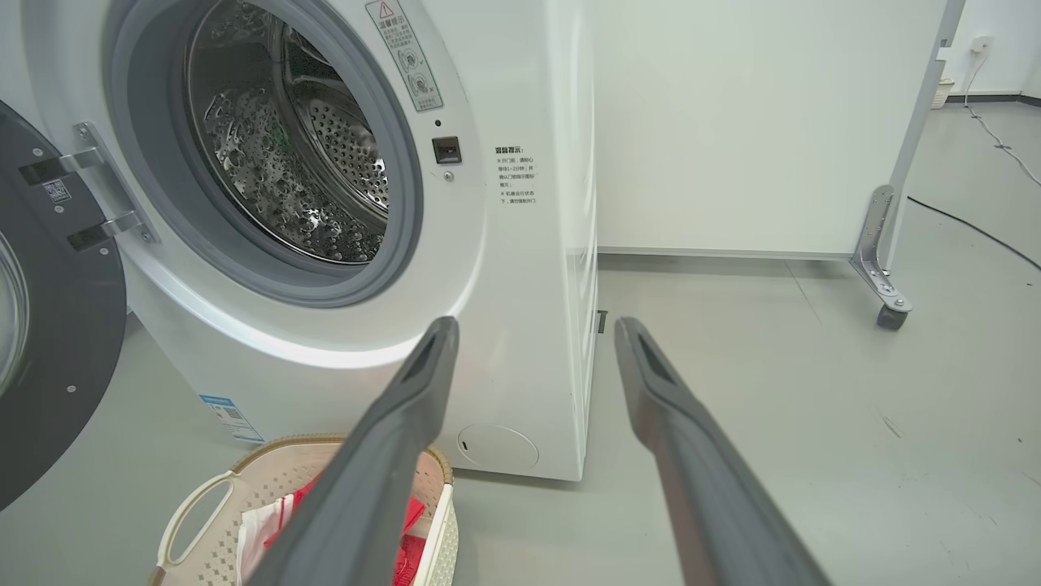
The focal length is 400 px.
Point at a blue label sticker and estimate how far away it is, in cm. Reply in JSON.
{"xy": [229, 416], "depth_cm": 61.4}
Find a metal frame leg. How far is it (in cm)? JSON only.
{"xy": [895, 312], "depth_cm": 72.5}
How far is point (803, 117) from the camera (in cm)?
71.7
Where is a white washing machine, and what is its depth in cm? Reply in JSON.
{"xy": [330, 163], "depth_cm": 78.5}
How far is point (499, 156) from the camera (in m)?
0.306
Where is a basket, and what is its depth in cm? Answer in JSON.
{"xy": [280, 466], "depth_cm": 50.1}
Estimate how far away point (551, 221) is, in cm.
32.9
